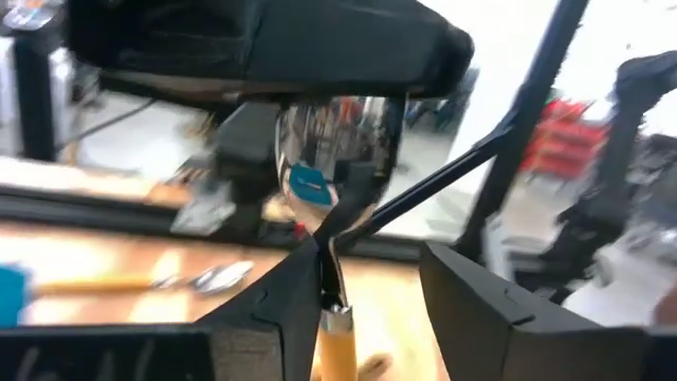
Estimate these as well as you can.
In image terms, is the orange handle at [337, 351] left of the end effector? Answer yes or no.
yes

